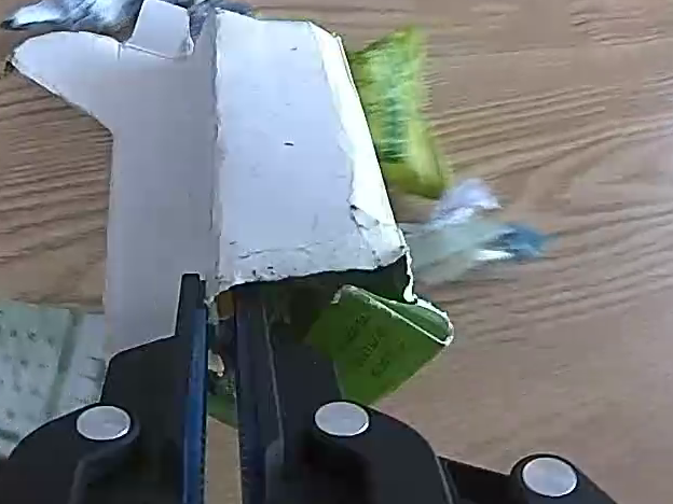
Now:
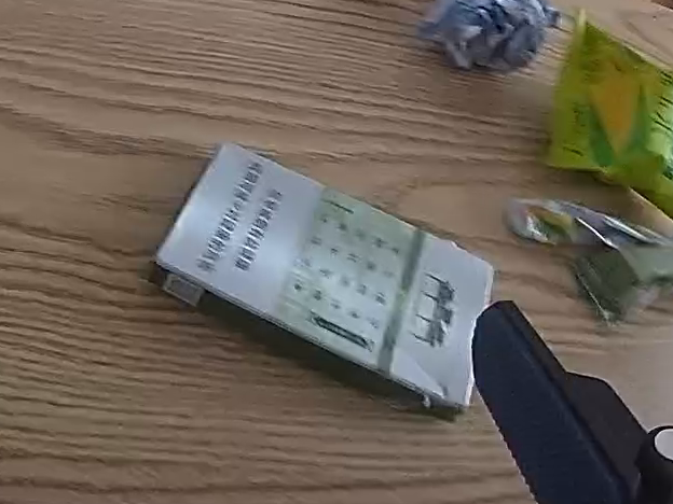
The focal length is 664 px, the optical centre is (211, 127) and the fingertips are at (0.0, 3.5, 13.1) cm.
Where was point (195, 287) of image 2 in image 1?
out of view
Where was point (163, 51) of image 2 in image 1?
out of view
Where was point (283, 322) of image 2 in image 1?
out of view
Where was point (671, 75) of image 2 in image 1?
[374, 49]
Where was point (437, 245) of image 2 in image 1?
[93, 324]
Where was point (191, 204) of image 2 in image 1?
out of view
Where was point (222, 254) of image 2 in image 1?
out of view
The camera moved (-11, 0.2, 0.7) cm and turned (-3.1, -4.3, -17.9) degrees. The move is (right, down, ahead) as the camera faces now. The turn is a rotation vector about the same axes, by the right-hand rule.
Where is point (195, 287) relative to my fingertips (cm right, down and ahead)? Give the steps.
In image 1: out of view, so can't triangulate
Depth by eye ≈ 17.7 cm
Right of the camera = (x - centre x) × depth / focal length = (195 - 211) × 17.7 / 664 = -0.4 cm
Down from the camera = (y - centre y) × depth / focal length = (287 - 127) × 17.7 / 664 = 4.3 cm
Offset = (right, down, depth) - fingertips = (-0.4, 4.3, 17.7) - (0.0, 3.5, 13.1) = (-0.4, 0.8, 4.6) cm
Would closing now pinch that exact spot? no
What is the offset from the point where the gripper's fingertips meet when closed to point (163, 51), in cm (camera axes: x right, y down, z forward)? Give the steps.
In image 1: out of view, so can't triangulate
Depth by eye ≈ 25.2 cm
Right of the camera = (x - centre x) × depth / focal length = (163 - 211) × 25.2 / 664 = -1.8 cm
Down from the camera = (y - centre y) × depth / focal length = (51 - 127) × 25.2 / 664 = -2.9 cm
Offset = (right, down, depth) - fingertips = (-1.8, -2.9, 25.2) - (0.0, 3.5, 13.1) = (-1.8, -6.4, 12.1) cm
Would closing now pinch that exact spot? no
